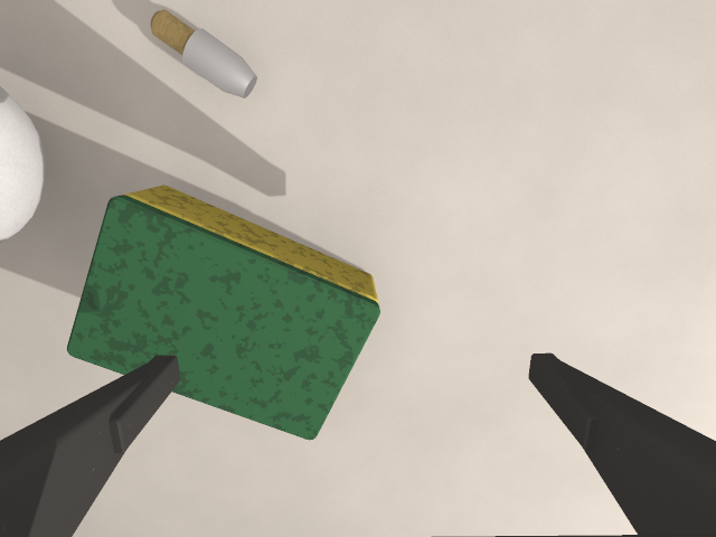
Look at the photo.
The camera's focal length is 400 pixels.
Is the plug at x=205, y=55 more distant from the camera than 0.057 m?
Yes

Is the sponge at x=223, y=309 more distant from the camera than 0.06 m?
Yes

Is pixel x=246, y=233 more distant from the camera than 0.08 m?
Yes

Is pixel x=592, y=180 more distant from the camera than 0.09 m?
Yes

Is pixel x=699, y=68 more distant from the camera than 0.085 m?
Yes

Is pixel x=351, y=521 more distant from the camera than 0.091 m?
Yes

